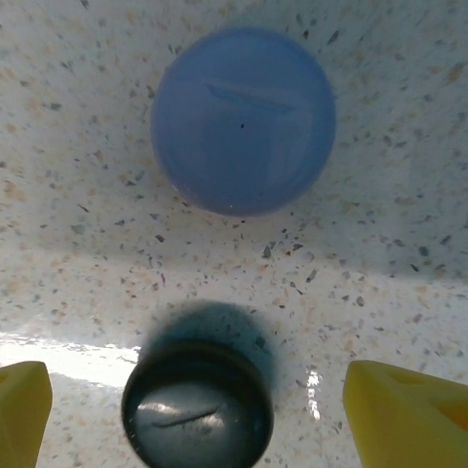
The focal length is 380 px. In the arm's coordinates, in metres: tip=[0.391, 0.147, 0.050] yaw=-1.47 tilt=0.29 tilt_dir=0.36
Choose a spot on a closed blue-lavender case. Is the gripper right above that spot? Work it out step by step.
Closed blue-lavender case: at (243, 119)
Going straight down, the gripper lands at: (204, 321)
Gap right in the picture: about 0.011 m
Gap up in the picture: about 0.063 m
Picture right, in the arm's axes = (cos(yaw), sin(yaw)) = (cos(-1.47), sin(-1.47)) = (0.101, -0.995)
Picture up, in the arm's axes = (-sin(yaw), cos(yaw)) = (0.995, 0.101)
Move = gap right * picture right + gap up * picture up = 0.011 * (0.101, -0.995) + 0.063 * (0.995, 0.101) = (0.064, -0.005) m
New position = tip + move = (0.391, 0.147) + (0.064, -0.005) = (0.455, 0.142) m
Length of the move = sqrt(0.064^2 + (-0.005)^2) = 0.064 m
Lined up (within 0.02 m)? 0.064 >= 0.02, so no
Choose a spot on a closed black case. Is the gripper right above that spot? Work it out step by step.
Closed black case: at (197, 409)
Going straight down, the gripper lands at: (204, 321)
Gap right in the picture: about -0.001 m
Gap up in the picture: about -0.021 m
Picture right, in the arm's axes = (cos(yaw), sin(yaw)) = (cos(-1.47), sin(-1.47)) = (0.101, -0.995)
Picture up, in the arm's axes = (-sin(yaw), cos(yaw)) = (0.995, 0.101)
Move = gap right * picture right + gap up * picture up = -0.001 * (0.101, -0.995) + (-0.021) * (0.995, 0.101) = (-0.021, -0.001) m
New position = tip + move = (0.391, 0.147) + (-0.021, -0.001) = (0.370, 0.146) m
Length of the move = sqrt((-0.021)^2 + (-0.001)^2) = 0.021 m
Lined up (within 0.02 m)? 0.021 >= 0.02, so no
